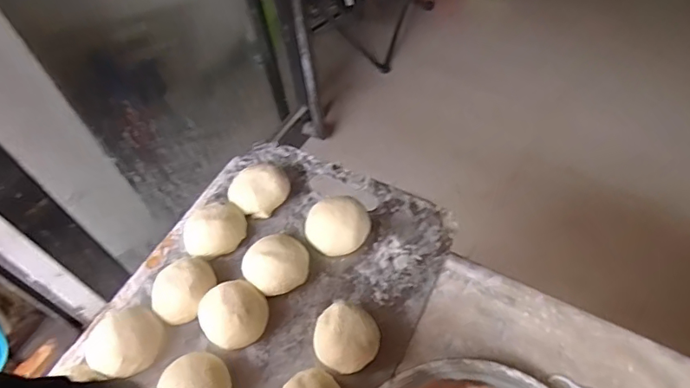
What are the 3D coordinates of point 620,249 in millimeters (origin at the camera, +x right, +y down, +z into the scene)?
(769, 156, 1370)

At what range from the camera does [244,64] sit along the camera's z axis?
1.667 m

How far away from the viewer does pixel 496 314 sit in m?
0.517

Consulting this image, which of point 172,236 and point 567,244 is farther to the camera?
point 567,244

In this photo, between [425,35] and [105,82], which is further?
[425,35]

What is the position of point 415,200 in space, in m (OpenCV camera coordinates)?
(0.087, 0.008, 0.603)

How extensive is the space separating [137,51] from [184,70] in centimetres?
16.6

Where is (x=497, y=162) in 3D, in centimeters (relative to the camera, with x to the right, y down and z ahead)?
(48.4, -10.0, 155.3)

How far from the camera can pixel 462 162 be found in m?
1.589

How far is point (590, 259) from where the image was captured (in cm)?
138.2

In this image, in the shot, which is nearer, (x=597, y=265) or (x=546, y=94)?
(x=597, y=265)

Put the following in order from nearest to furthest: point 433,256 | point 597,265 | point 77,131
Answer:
point 433,256, point 77,131, point 597,265

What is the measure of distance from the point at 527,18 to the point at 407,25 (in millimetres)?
540

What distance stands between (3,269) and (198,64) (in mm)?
827

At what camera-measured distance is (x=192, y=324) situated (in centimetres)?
53.7

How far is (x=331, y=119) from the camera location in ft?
5.619

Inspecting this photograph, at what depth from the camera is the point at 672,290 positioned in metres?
1.284

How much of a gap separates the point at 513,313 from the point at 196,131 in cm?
88.3

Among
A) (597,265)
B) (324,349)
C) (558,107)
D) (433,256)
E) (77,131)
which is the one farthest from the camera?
(558,107)

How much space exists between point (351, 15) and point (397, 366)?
61.70 inches

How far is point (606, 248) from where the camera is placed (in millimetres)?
1377

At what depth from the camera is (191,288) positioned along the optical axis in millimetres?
530

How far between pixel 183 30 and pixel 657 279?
1.515m
